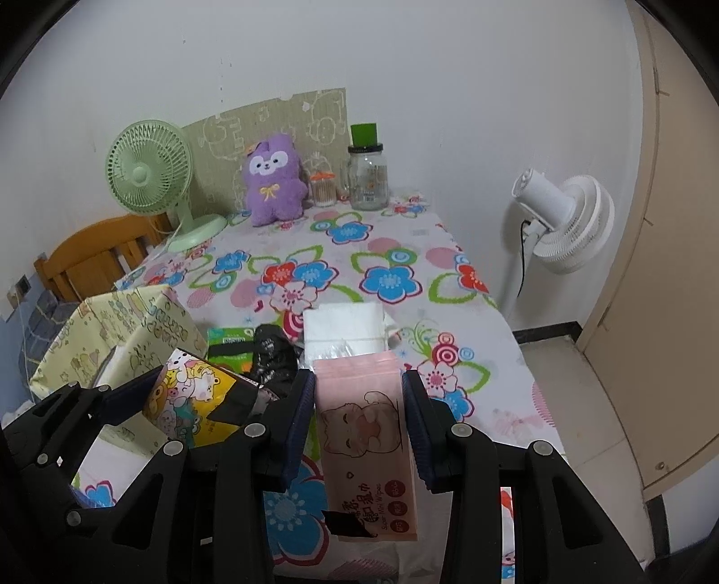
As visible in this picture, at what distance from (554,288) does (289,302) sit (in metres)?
1.049

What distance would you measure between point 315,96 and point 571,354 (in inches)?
56.50

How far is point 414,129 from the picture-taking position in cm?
56.3

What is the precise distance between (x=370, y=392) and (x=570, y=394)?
48.53 inches

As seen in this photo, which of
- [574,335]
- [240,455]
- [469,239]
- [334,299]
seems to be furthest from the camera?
[574,335]

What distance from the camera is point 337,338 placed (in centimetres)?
22.5

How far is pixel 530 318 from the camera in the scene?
1020 millimetres

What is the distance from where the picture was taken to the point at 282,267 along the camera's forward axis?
413mm

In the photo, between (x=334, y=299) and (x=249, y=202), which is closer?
(x=334, y=299)

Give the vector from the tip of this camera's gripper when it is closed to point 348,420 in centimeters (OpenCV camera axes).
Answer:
(-0.5, 0.9, -2.3)

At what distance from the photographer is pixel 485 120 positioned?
1.753ft

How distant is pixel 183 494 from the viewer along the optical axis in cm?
4.9

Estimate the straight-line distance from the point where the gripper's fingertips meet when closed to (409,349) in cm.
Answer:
15.0

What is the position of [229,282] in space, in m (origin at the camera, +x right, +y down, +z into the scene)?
(-0.200, -0.040, 0.400)

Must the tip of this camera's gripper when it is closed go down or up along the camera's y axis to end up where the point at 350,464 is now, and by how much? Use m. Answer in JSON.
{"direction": "down", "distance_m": 0.027}

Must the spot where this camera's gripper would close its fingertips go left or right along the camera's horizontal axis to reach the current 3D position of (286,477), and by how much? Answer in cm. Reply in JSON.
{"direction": "left", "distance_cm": 2.1}

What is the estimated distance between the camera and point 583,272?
0.852m

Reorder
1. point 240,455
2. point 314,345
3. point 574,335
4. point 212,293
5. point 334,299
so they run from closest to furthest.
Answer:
point 240,455 < point 314,345 < point 334,299 < point 212,293 < point 574,335

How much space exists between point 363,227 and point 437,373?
33.3cm

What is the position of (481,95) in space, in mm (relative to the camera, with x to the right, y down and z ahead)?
(310, -534, 489)

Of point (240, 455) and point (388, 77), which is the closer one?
point (240, 455)

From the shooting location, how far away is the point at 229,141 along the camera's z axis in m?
0.549

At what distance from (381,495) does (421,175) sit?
0.705 m

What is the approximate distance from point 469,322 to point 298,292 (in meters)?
0.219

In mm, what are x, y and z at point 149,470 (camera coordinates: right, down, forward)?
(-58, 45, 51)

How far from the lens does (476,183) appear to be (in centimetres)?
65.2

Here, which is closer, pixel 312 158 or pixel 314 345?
pixel 314 345
